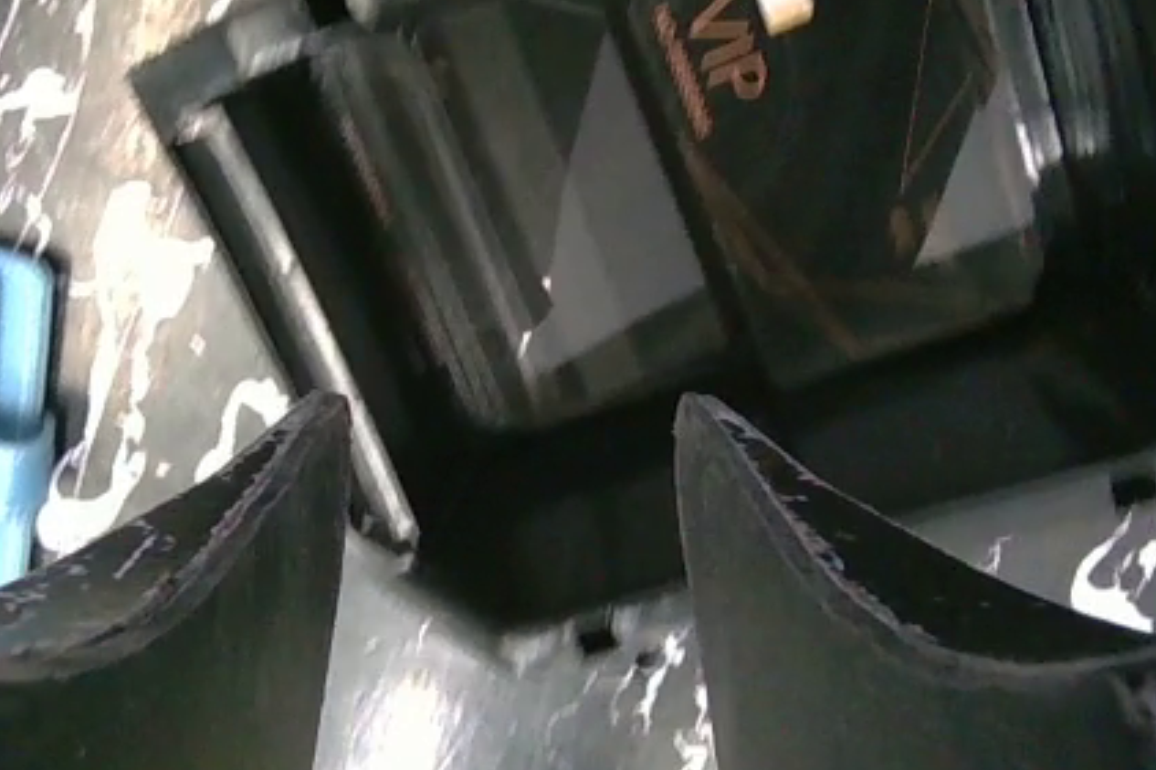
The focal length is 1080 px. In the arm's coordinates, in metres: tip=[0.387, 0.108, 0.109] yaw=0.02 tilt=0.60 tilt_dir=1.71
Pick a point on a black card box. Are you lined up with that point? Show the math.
Black card box: pixel (875, 116)
Where the gripper would land, going straight down: (556, 256)
Offset right in the picture: about 0.067 m
Offset up in the picture: about 0.031 m
Picture right, in the arm's axes = (cos(yaw), sin(yaw)) = (cos(0.02), sin(0.02)) = (1.000, 0.020)
Picture up, in the arm's axes = (-sin(yaw), cos(yaw)) = (-0.020, 1.000)
Move = offset right * picture right + offset up * picture up = 0.067 * (1.000, 0.020) + 0.031 * (-0.020, 1.000) = (0.066, 0.032) m
Goal = tip + move = (0.387, 0.108) + (0.066, 0.032) = (0.453, 0.140) m
Length of the move = sqrt(0.066^2 + 0.032^2) = 0.073 m
Lined up (within 0.02 m)? 0.073 >= 0.02, so no
